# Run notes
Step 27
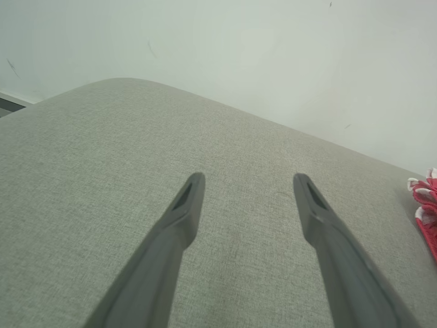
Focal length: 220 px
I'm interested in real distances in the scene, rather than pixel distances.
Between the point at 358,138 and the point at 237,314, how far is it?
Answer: 622 mm
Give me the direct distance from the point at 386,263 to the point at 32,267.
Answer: 313 mm
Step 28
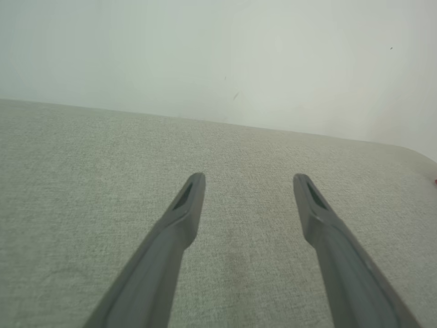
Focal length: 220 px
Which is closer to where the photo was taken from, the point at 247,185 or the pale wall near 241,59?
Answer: the point at 247,185
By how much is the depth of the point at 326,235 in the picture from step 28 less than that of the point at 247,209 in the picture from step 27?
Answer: 157 mm
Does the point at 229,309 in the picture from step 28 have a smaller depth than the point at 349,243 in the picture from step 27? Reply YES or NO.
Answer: NO
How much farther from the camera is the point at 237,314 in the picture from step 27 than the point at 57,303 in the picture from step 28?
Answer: 45 mm
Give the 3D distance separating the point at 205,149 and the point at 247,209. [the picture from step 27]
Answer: 105 mm
